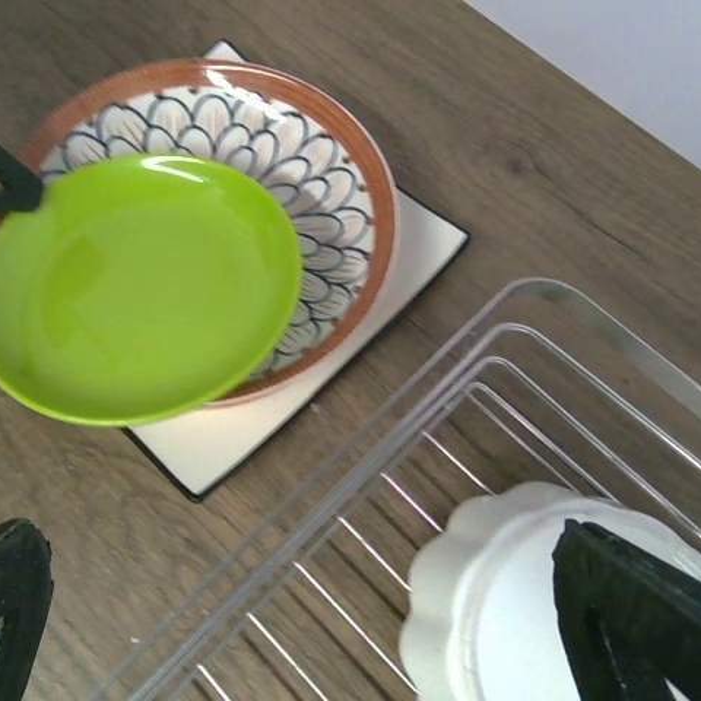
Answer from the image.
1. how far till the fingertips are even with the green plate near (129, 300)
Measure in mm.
about 186 mm
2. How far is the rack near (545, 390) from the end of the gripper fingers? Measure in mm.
about 268 mm
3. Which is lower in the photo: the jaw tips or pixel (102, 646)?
pixel (102, 646)
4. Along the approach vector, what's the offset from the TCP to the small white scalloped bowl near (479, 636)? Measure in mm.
about 75 mm
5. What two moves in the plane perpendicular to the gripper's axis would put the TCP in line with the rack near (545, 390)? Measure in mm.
138 mm to the right, 86 mm down
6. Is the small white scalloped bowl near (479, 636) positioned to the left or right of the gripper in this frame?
right
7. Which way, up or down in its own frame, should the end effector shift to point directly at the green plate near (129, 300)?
down
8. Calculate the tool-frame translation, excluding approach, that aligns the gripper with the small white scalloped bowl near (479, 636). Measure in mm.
67 mm to the right, 114 mm down
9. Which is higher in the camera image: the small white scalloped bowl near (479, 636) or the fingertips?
the fingertips
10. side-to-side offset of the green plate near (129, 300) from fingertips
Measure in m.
0.083 m to the left
